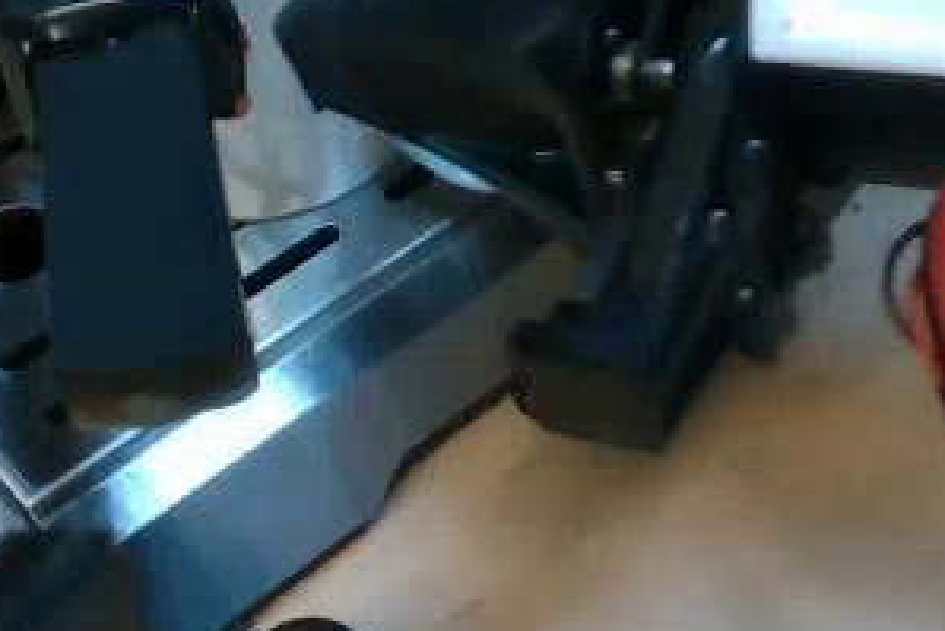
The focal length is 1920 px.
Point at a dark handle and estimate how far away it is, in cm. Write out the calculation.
Location: (118, 23)
Opposite edges: (9, 50), (234, 13)
Size in pixels = sqrt((234 - 9)^2 + (50 - 13)^2) = 228 px
Actual size ≈ 2.6 cm
Depth = focal length * actual size / size in pixels = 1920 * 2.6 / 228 = 21.9 cm
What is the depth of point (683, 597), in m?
0.395
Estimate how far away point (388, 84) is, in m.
0.304
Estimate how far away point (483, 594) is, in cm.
39.4
